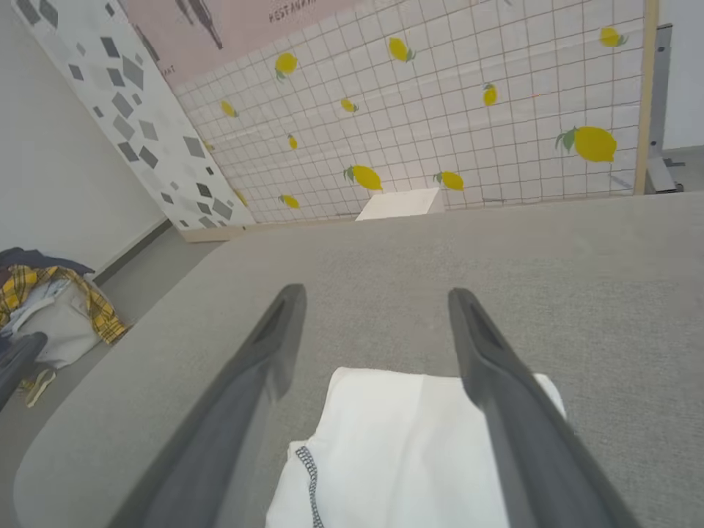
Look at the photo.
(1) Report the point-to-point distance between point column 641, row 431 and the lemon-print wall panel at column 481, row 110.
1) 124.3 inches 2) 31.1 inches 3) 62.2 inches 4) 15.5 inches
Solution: 2
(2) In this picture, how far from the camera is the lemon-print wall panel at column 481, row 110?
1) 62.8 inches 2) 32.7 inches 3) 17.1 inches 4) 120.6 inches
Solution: 2
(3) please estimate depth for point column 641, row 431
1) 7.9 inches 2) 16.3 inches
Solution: 1
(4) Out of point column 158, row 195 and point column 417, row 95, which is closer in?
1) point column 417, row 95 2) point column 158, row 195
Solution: 1
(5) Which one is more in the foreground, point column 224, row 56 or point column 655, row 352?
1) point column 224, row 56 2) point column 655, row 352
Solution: 2
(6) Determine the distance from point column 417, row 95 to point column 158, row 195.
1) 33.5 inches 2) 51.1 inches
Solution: 2
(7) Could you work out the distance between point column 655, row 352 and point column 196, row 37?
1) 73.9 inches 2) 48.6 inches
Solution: 2
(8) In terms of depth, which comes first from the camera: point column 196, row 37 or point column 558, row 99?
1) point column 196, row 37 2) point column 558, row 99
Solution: 2
